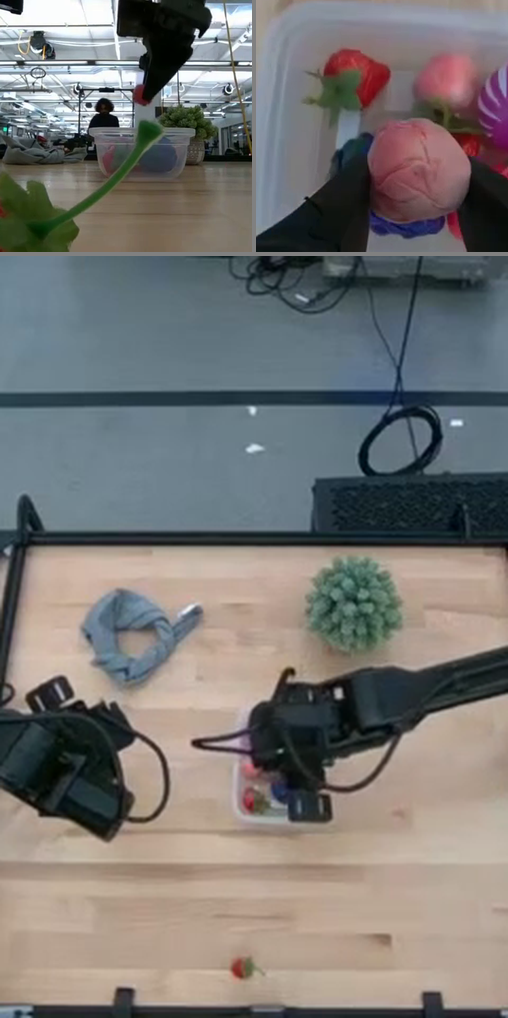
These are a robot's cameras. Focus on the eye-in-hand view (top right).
1. How far does the spot at pixel [491, 161] sit from the strawberry seen at [351, 76]? Measure in inches. Roughly is fine. Write numbers in words.
Three inches
2. Less than 4.3 inches from the camera: is that where the spot at pixel [491, 161] is? (Y/N)
N
3. Estimate, in the real 3D scene, the distance from the round pink-red toy fruit seen at [418, 170] to the spot at pixel [308, 203]. Measure in inches. Roughly is fine. Write numbers in words.
One inch
